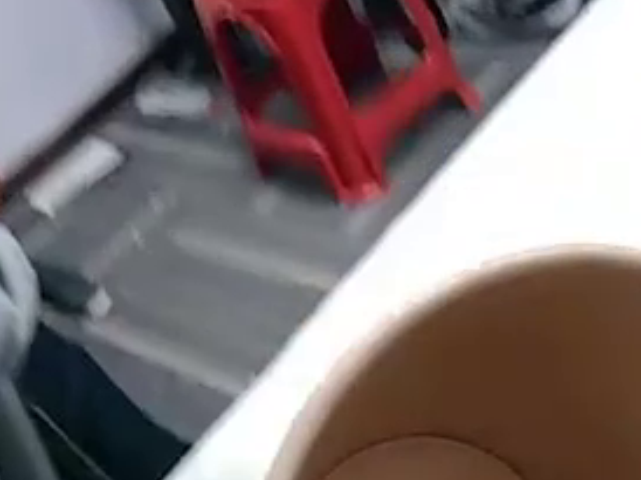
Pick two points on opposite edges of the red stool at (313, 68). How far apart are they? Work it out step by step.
Actual span ≈ 40.0 cm
Edges: (234, 99), (437, 22)
Span in pixels = √((437 − 234)² + (99 − 22)²) = 217 px
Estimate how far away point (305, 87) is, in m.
1.771
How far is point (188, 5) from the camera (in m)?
2.266
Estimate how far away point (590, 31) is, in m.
0.639
